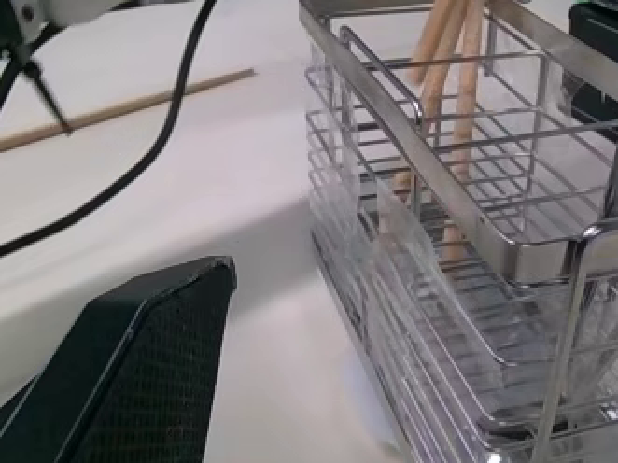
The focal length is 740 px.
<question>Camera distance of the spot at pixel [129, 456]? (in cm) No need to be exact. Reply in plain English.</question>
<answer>The estimated depth of the spot at pixel [129, 456] from the camera is 7 cm.</answer>
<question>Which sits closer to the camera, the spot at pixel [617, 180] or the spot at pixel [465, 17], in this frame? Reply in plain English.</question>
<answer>Looking at the spot at pixel [617, 180] and the spot at pixel [465, 17], what sits nearer the lens is the spot at pixel [617, 180].</answer>
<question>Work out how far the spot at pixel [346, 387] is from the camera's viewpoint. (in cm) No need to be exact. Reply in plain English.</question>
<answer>In camera coordinates, the spot at pixel [346, 387] has a depth of 32 cm.</answer>
